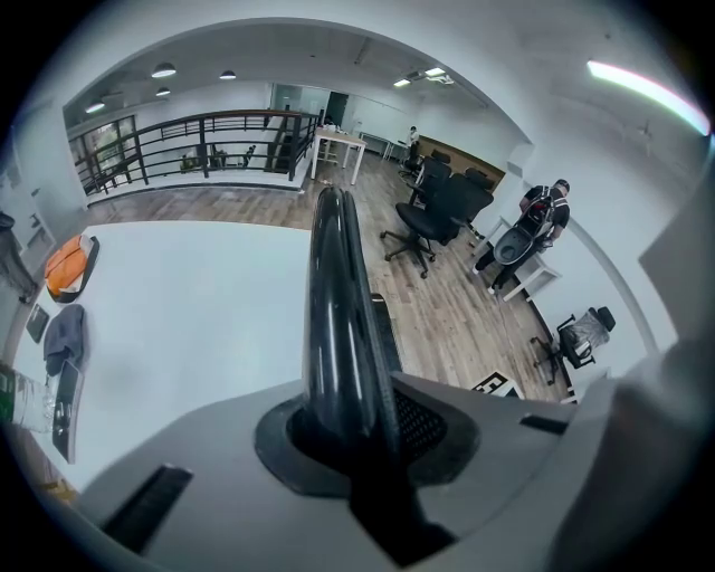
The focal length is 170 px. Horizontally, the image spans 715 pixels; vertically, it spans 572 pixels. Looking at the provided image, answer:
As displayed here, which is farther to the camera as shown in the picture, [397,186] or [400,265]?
[397,186]

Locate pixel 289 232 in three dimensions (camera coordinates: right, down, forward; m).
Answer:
(-0.167, -0.137, 0.380)

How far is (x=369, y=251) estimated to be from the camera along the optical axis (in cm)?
168.0

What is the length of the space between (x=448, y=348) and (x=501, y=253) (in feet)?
4.695

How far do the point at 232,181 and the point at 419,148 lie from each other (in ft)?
16.822

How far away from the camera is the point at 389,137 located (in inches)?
203.99

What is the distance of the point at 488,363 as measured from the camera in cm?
122.1

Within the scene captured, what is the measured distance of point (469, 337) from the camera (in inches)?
52.90

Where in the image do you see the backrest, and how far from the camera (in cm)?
(456, 201), 145.5 cm

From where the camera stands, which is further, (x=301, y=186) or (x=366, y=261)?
(x=301, y=186)

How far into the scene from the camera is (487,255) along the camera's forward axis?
1.897 meters

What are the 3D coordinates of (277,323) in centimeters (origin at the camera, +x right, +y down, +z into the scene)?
(-13.0, 5.4, 25.1)

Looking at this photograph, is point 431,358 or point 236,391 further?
point 431,358

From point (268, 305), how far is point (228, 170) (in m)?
3.394

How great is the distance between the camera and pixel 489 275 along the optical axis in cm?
223.6

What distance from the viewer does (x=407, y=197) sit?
3.272 metres

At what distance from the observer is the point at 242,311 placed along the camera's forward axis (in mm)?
245

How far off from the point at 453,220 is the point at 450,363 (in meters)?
1.120
